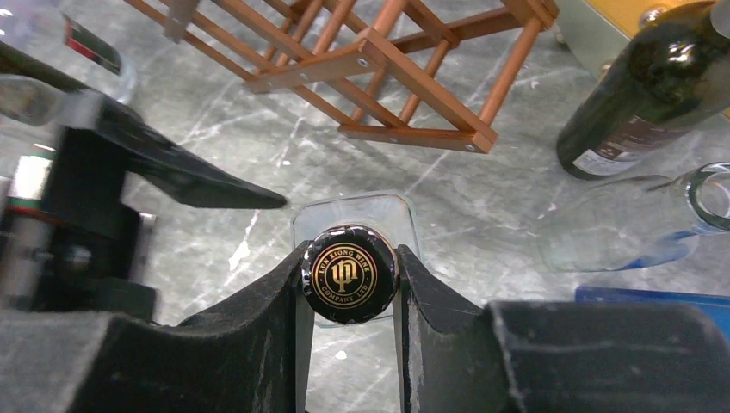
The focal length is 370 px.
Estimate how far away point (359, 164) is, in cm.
46.3
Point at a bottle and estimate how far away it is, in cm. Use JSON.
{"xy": [662, 89], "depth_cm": 23.8}
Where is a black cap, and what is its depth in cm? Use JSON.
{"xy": [348, 261], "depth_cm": 10.9}
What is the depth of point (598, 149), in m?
0.324
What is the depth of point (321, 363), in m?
0.427
